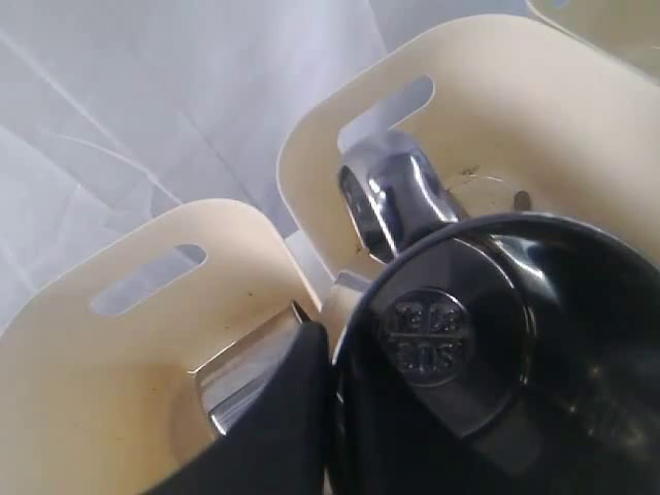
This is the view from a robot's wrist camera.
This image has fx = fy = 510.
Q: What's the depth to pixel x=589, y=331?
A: 132 mm
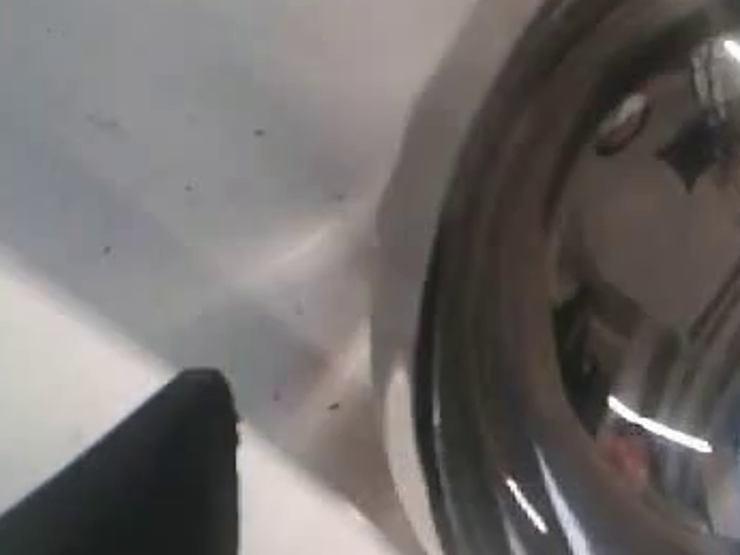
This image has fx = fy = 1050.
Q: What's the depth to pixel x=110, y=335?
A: 142 mm
